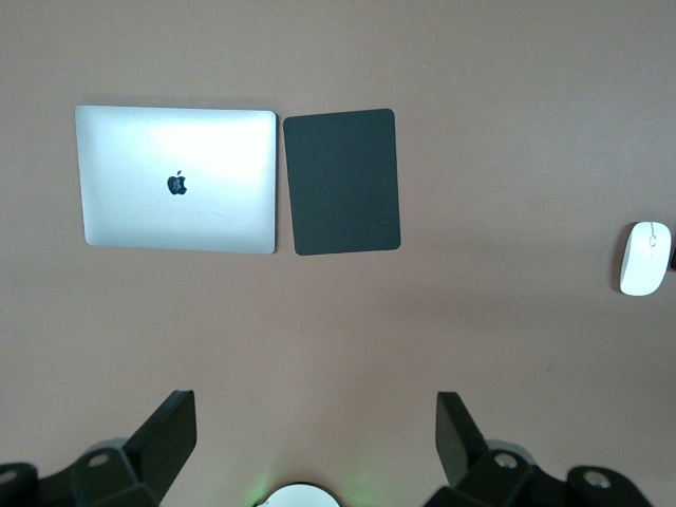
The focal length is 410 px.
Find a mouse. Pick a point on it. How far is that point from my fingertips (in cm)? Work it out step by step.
Where the fingertips would meet: at (315, 412), depth ≈ 16.4 cm
Mouse: at (649, 243), depth ≈ 59.4 cm
Ahead = object depth - fingertip depth = 59.4 - 16.4 = 43.0 cm
Right of the fingertips ≈ 46.1 cm
Down from the fingertips ≈ -8.4 cm
Distance = √(ahead² + right² + down²) = √(43.0² + 46.1² + (-8.4)²) = 63.6 cm
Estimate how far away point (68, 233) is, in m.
0.651
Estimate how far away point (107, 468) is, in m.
0.101
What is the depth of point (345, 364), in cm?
67.3
